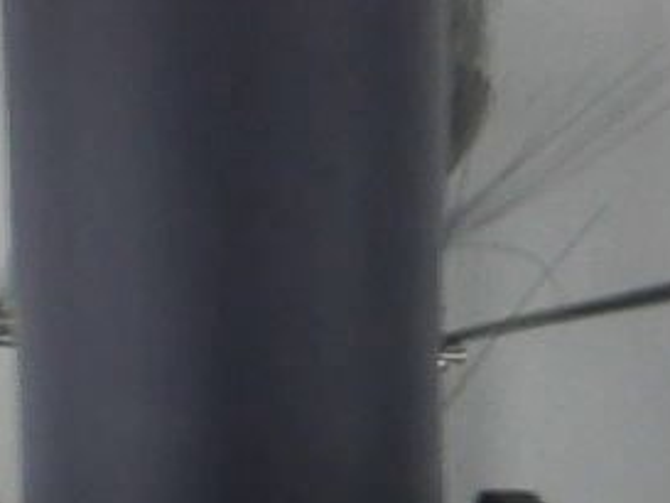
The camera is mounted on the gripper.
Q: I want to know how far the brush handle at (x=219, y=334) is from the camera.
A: approx. 10.1 centimetres
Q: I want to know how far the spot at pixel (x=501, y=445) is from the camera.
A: approx. 21.2 centimetres
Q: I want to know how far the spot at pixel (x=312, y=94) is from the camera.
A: approx. 10.2 centimetres
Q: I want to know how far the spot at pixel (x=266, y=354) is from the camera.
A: approx. 10.1 centimetres
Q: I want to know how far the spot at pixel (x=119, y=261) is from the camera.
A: approx. 10.1 centimetres
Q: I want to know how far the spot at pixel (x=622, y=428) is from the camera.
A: approx. 21.6 centimetres
